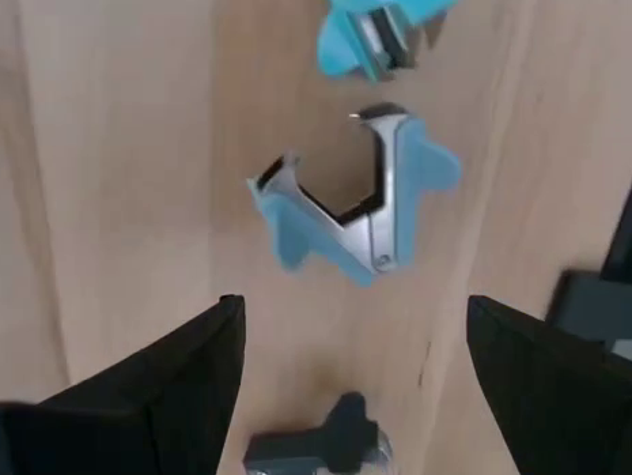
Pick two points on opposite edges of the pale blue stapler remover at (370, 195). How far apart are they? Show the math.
Actual span ≈ 5.2 cm
Opposite edges: (274, 251), (449, 151)
Span in the image = √((449 - 274)² + (251 - 151)²) = 202 px
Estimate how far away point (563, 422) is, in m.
0.07
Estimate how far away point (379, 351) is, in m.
0.17
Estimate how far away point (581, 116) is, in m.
0.15
